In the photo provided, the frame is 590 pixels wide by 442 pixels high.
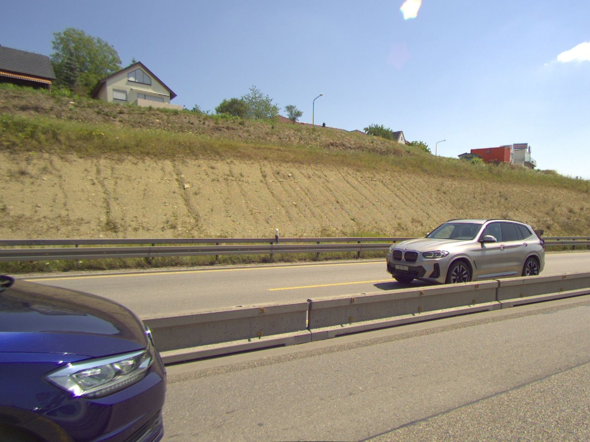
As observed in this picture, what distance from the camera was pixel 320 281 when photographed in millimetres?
8876

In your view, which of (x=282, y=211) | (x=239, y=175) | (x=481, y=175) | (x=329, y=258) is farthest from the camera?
(x=481, y=175)

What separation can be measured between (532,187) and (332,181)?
2889cm

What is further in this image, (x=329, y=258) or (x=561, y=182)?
(x=561, y=182)

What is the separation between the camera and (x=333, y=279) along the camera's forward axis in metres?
9.28

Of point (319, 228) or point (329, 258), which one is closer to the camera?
point (329, 258)

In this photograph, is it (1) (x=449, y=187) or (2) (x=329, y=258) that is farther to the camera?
(1) (x=449, y=187)

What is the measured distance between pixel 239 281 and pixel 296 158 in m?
18.4

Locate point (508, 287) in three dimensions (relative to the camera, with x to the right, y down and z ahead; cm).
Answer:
(410, 122, 674)

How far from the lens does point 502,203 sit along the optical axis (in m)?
32.2

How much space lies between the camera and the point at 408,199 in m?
26.3

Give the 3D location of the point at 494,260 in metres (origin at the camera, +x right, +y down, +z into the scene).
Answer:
(4.80, 0.93, 8.46)

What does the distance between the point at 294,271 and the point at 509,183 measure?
120ft

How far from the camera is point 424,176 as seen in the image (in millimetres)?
31782

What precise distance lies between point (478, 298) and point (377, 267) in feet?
17.8

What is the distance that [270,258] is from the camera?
13.3m

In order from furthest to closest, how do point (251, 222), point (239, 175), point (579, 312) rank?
point (239, 175)
point (251, 222)
point (579, 312)

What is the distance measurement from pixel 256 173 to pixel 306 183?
333cm

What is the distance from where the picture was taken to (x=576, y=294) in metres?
7.52

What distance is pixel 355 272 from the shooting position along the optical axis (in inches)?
409

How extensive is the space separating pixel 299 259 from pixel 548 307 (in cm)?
845

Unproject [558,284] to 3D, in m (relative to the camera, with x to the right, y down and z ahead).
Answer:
(5.73, 1.32, 7.55)

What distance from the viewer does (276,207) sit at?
19909 millimetres
